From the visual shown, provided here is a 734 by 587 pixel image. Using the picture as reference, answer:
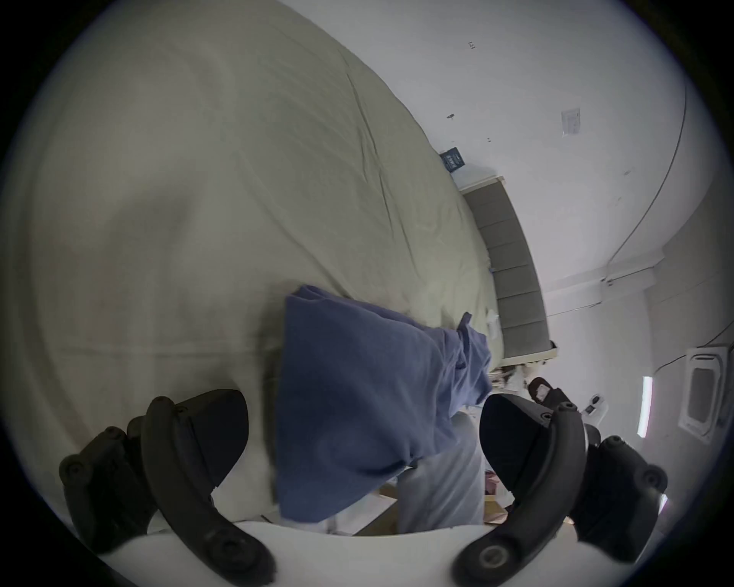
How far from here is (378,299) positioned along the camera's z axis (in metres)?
0.191

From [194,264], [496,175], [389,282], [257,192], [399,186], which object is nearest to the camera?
[194,264]

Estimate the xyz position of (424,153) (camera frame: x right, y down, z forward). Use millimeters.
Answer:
(181, -452, 584)

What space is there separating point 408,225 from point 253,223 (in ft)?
0.752

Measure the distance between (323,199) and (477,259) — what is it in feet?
2.953

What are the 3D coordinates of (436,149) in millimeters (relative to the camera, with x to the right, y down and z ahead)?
(412, -863, 1068)

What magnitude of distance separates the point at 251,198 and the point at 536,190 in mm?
2049

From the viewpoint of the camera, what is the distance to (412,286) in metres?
0.256

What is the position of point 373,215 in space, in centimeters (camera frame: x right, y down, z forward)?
(0.7, -8.3, 21.8)

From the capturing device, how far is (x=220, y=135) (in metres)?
0.091

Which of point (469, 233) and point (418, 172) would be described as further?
point (469, 233)

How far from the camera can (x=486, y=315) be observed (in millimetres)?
792

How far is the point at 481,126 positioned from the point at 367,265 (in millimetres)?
1306

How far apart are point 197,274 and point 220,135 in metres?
0.094

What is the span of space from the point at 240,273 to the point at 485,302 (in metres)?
0.923

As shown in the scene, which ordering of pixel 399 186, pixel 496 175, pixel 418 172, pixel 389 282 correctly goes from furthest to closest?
pixel 496 175 > pixel 418 172 > pixel 399 186 > pixel 389 282

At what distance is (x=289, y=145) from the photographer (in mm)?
138

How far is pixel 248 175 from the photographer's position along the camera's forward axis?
4.21 inches

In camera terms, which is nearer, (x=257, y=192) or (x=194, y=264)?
(x=194, y=264)

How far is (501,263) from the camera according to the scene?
1081mm

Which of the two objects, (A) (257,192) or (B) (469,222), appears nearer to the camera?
(A) (257,192)

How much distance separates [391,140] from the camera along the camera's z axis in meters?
0.344

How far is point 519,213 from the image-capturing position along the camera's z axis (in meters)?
1.541
